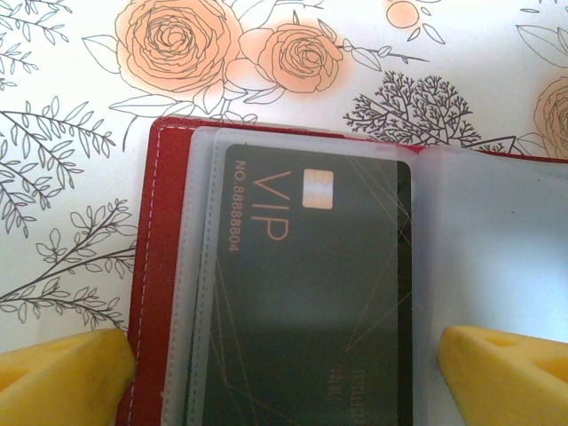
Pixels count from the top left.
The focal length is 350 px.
Input: The surface at 436,395 — depth (centimetres)? Digits only.
Output: 9.4
Input: Of the surface at 19,269 and the surface at 468,146, which has the smaller depth?
Output: surface at 19,269
Input: What's the distance to the surface at 3,127 from the camera position (centimetres)? Digits only.
Output: 10.1
